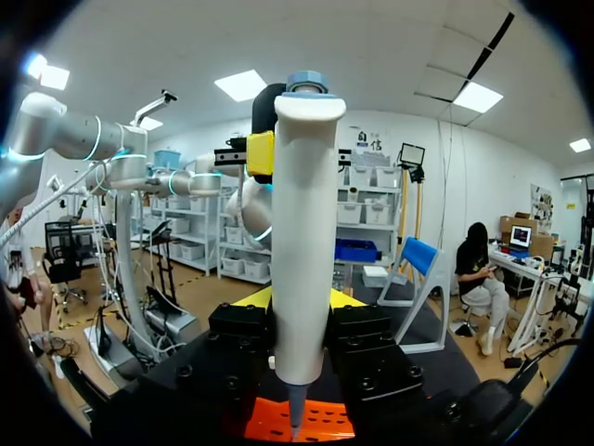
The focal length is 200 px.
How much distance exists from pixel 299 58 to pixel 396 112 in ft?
5.648

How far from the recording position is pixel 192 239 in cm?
276.5

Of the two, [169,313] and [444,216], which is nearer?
[169,313]

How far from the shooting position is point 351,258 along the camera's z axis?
6.878ft

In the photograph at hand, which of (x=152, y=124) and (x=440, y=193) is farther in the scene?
(x=152, y=124)

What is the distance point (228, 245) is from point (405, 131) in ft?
10.002

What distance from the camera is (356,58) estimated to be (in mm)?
1440

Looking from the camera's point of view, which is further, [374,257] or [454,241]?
[454,241]

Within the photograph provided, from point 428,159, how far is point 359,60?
1707mm

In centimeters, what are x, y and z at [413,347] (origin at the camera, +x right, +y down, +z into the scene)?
(28.3, 32.9, 35.0)

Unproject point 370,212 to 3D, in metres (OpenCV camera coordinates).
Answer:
(0.772, -0.052, 2.076)

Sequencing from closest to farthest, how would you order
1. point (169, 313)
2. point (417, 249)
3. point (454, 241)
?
point (417, 249) < point (169, 313) < point (454, 241)

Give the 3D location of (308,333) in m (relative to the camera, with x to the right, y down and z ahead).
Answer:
(0.003, 0.048, 0.071)

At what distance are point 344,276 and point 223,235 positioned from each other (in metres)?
2.595

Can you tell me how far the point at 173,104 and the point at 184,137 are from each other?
1268 mm

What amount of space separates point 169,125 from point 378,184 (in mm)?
4033

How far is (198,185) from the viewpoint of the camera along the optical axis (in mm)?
743

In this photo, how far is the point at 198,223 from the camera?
327.3cm

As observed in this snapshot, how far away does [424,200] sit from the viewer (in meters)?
2.373

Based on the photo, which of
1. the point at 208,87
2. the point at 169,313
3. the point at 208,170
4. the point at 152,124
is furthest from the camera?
the point at 152,124

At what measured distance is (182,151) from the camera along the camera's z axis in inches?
135.59

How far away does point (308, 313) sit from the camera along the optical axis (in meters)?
0.070

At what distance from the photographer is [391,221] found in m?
2.411
